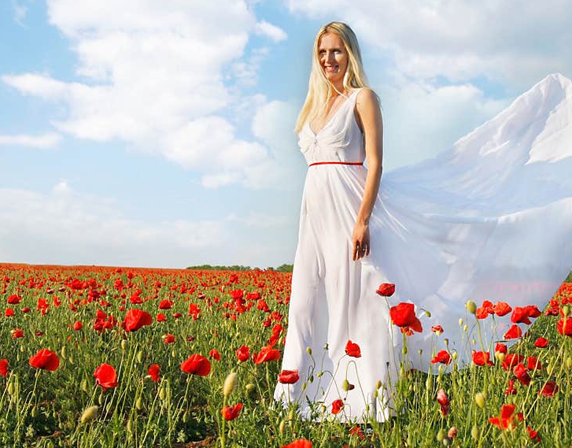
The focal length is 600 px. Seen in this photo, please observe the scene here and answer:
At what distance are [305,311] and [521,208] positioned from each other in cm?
170

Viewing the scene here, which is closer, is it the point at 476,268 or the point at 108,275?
the point at 476,268

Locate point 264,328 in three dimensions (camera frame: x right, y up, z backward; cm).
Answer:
(-18, -89, -512)

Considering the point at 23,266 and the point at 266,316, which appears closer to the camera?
the point at 266,316

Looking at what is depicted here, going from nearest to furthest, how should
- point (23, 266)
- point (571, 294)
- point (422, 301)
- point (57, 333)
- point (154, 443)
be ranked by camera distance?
point (154, 443)
point (422, 301)
point (57, 333)
point (571, 294)
point (23, 266)

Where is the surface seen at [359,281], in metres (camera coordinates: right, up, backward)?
(0.41, -0.32, -3.33)

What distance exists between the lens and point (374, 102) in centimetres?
332

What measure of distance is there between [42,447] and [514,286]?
2.80 metres

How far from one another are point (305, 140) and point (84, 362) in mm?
2012

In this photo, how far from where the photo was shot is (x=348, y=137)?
3355mm

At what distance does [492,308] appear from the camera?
2.87 m

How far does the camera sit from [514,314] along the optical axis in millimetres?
2606

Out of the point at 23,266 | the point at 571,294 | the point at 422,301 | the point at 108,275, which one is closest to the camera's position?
the point at 422,301

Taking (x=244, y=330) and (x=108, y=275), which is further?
(x=108, y=275)

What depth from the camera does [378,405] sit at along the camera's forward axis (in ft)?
10.4

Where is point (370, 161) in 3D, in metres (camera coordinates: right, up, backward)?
(0.45, 0.34, -3.24)

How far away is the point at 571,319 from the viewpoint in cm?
235

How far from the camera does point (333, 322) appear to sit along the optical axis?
3358mm

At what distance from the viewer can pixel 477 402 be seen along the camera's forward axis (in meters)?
1.97

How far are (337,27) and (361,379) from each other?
198 cm

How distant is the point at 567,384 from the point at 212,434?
1.77m

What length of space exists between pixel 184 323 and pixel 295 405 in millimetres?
2880

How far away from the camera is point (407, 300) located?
11.1 feet
